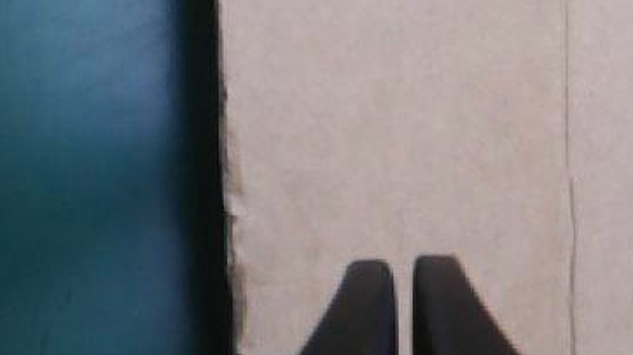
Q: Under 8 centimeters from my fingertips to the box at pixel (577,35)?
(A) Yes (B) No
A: B
